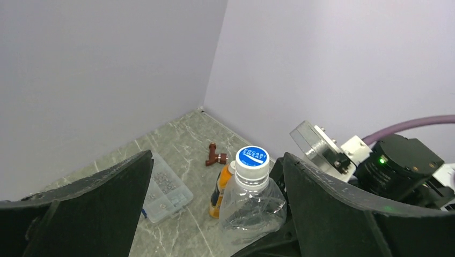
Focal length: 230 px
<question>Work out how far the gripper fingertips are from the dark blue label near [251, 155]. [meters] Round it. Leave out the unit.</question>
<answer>0.06</answer>
